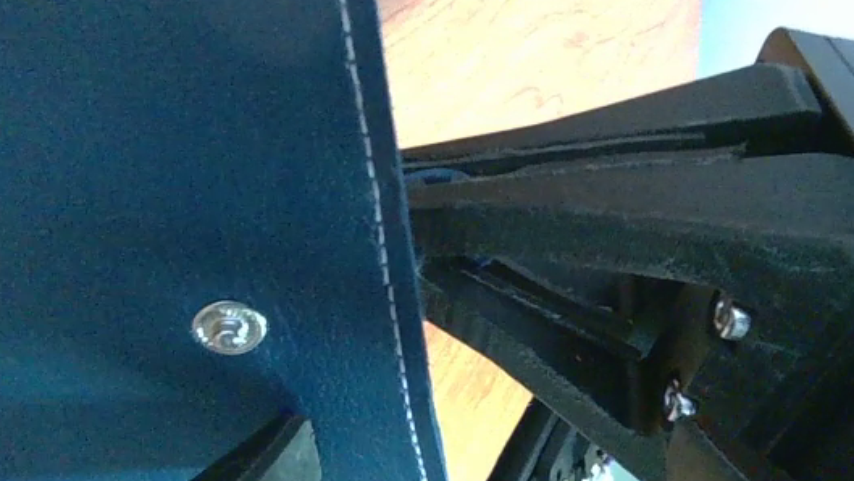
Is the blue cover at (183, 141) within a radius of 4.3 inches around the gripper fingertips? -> Yes
